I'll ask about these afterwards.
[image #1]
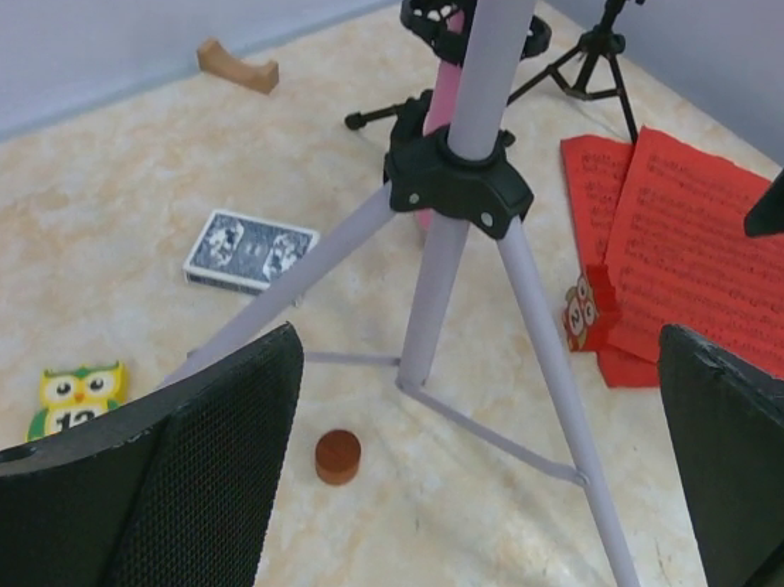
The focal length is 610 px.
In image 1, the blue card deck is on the left.
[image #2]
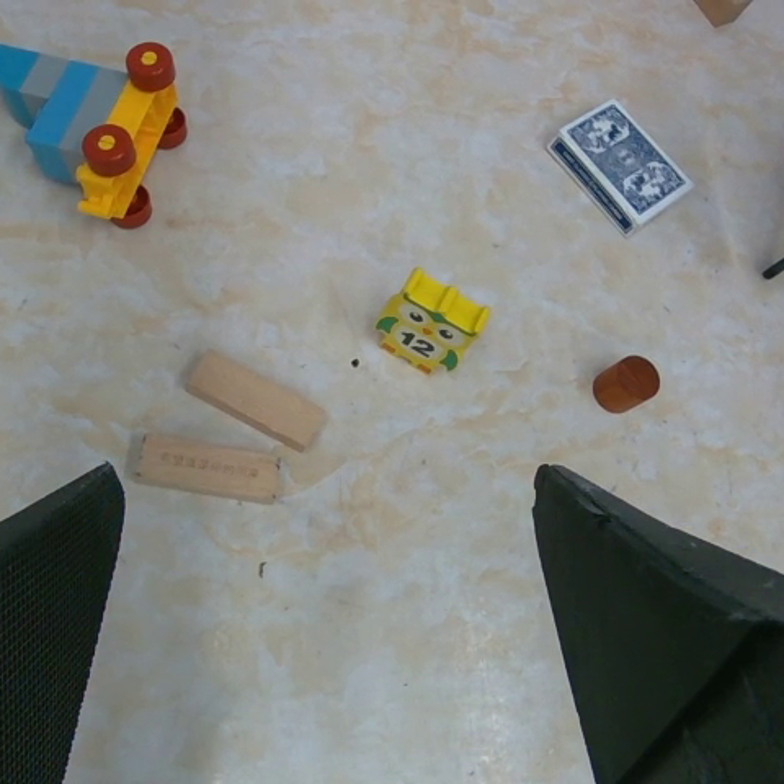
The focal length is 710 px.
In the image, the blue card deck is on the right.
